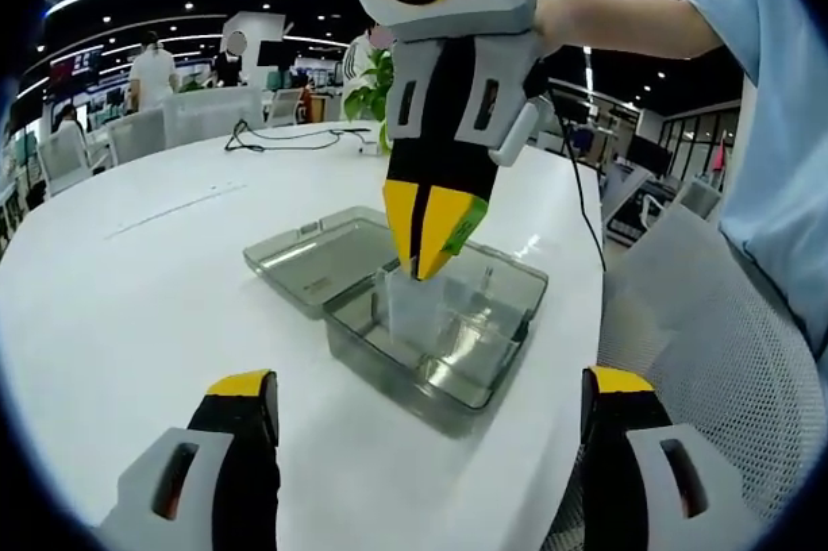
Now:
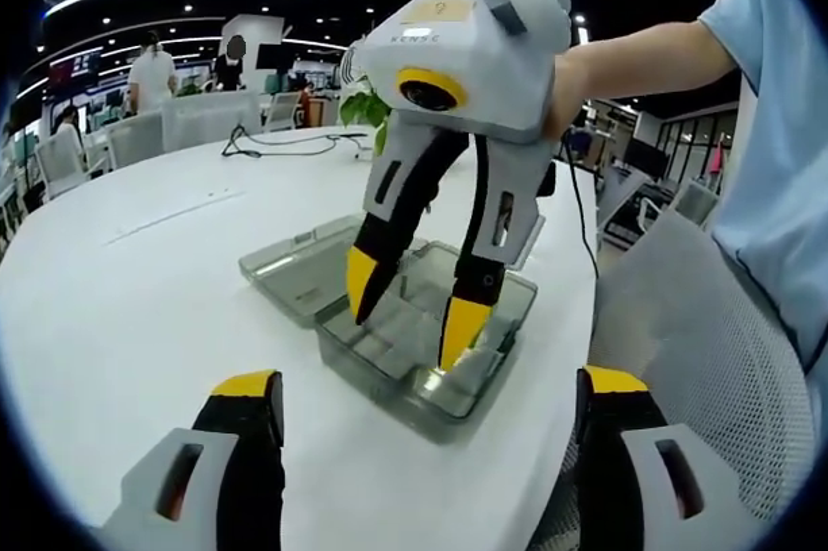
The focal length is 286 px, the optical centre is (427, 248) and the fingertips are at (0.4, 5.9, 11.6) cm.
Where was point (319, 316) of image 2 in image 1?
[328, 305]
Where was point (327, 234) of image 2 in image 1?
[333, 225]
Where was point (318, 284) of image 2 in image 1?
[326, 273]
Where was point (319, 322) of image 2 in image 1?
[329, 311]
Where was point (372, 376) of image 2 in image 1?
[383, 365]
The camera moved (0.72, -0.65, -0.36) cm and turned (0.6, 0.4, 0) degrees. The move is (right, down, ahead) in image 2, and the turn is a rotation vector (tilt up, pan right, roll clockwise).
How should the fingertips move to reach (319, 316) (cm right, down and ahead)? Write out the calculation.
Match in image 1: (328, 305)
Lens distortion: small
Without the rotation = (328, 305) rotated by (-0.6, -0.4, 0) degrees = (326, 308)
Disparity in y = 308 - 316 = -8 px, too small to triangulate
Estimated depth ~ 17.9 cm
Right of the camera ~ -7.3 cm
Down from the camera ~ 4.6 cm
From the fingertips = (right, down, depth) - fingertips = (-7.3, 4.6, 17.9) - (0.4, 5.9, 11.6) = (-7.7, -1.3, 6.3) cm
Would the fingertips close on that exact spot? no
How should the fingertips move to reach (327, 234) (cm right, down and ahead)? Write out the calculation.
Match in image 1: (333, 225)
Lens distortion: small
Without the rotation = (333, 225) rotated by (-0.6, -0.4, 0) degrees = (331, 228)
Disparity in y = 228 - 234 = -6 px, too small to triangulate
Estimated depth ~ 30.8 cm
Right of the camera ~ -11.2 cm
Down from the camera ~ -1.6 cm
From the fingertips = (right, down, depth) - fingertips = (-11.2, -1.6, 30.8) - (0.4, 5.9, 11.6) = (-11.6, -7.5, 19.2) cm
Would the fingertips close on that exact spot? no
